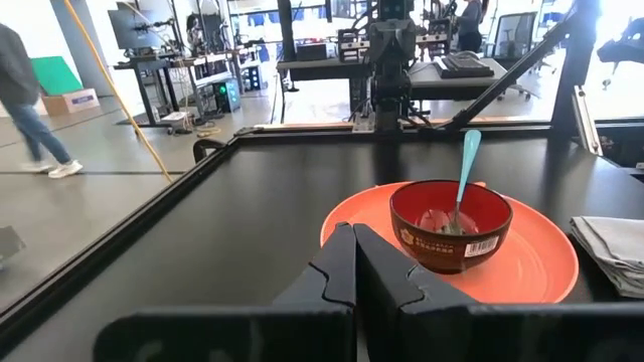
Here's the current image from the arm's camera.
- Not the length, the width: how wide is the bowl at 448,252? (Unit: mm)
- 104 mm
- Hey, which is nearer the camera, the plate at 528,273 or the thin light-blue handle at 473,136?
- the plate
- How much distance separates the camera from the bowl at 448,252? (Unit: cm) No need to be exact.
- 30 cm
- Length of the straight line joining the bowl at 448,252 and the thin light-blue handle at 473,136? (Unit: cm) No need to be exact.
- 15 cm
